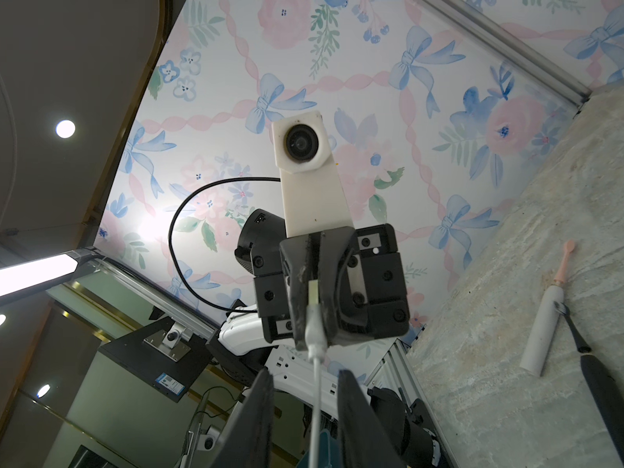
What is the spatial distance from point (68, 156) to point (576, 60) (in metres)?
2.339

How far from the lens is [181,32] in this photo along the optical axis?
25.80 inches

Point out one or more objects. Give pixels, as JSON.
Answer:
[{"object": "cable", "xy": [316, 396]}]

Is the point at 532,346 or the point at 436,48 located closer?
the point at 532,346

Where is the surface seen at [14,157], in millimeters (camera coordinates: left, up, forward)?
(1563, 376, 1353)

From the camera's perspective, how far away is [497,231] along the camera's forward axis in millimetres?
630

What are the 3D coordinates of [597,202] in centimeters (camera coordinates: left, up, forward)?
(-47.9, 4.9, 44.6)

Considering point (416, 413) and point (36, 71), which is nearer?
point (416, 413)

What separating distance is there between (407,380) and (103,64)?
2.190 m

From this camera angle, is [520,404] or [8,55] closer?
[520,404]

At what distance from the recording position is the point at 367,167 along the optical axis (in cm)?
70.2

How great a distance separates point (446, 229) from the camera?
0.719 metres

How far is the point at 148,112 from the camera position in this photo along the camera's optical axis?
68.0 centimetres

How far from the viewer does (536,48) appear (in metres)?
0.612

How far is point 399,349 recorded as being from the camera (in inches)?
29.06

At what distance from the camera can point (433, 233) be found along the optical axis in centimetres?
72.2

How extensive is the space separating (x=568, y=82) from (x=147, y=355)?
1.205 metres

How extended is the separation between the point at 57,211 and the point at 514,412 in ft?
7.891
